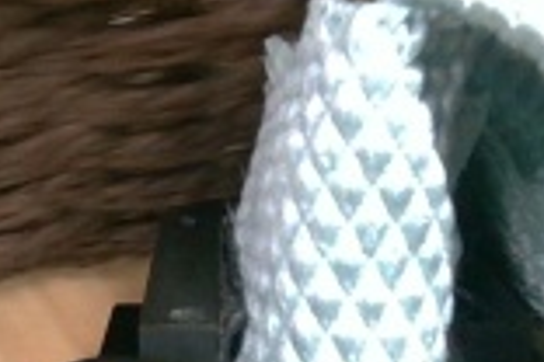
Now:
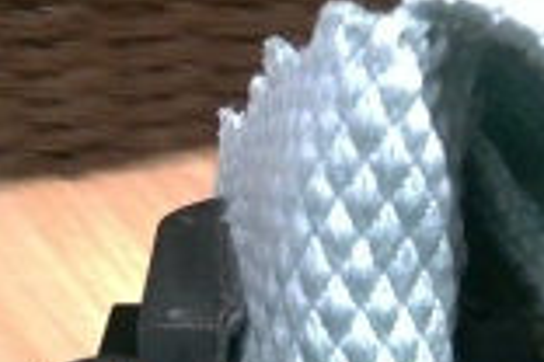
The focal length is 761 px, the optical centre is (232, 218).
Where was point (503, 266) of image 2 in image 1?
on the gripper
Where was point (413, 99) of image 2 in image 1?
moved
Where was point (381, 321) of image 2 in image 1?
moved
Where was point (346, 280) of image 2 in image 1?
moved
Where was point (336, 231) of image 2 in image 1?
moved
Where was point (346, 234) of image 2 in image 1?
moved
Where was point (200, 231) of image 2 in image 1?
on the gripper
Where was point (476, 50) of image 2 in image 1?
on the gripper
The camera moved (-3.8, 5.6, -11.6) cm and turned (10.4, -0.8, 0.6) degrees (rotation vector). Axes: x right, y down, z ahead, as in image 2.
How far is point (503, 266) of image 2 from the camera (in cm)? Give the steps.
Same point in image 1: it moves with the camera, so can't triangulate
Depth ≈ 8.3 cm
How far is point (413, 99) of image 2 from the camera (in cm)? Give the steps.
Same point in image 1: it moved, so can't triangulate
Depth ≈ 6.7 cm
